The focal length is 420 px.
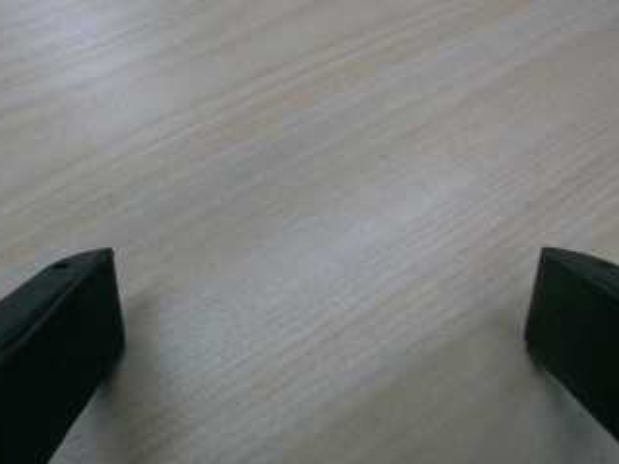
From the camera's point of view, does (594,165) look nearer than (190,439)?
No

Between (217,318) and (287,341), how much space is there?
17 mm

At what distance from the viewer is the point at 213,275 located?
102mm

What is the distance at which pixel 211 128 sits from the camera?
0.121 m

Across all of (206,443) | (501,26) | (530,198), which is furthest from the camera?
(501,26)

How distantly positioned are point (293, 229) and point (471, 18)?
102mm

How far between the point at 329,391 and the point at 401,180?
59mm

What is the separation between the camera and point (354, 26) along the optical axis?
14.2cm

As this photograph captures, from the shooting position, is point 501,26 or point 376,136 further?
point 501,26

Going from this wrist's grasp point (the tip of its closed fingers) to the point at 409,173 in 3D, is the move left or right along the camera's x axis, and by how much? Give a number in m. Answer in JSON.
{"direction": "right", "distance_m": 0.023}

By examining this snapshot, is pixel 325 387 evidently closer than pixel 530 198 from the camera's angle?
Yes

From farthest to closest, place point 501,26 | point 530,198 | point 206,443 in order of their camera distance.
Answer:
1. point 501,26
2. point 530,198
3. point 206,443

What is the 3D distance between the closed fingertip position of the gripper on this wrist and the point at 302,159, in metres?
0.029

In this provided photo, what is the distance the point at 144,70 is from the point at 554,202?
12.7 cm

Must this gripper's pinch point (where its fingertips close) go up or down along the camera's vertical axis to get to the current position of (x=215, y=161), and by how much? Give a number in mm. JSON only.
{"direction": "up", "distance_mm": 27}

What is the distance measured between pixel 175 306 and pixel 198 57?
8.1 cm

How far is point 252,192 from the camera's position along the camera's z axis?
11.3cm

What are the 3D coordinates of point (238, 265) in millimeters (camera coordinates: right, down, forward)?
(-18, 8, 104)

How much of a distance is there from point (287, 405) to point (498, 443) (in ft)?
0.150

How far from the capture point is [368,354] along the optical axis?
0.097 meters

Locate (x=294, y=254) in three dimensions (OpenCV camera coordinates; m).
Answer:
(-0.004, 0.006, 0.106)

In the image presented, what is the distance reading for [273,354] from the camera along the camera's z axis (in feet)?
0.312

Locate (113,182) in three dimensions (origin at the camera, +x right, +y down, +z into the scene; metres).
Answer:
(-0.053, -0.013, 0.111)

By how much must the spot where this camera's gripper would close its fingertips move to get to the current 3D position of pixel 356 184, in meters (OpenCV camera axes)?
(0.009, -0.021, 0.002)

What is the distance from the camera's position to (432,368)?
3.80 inches

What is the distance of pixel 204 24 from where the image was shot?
13.9 centimetres

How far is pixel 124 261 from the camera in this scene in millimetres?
102
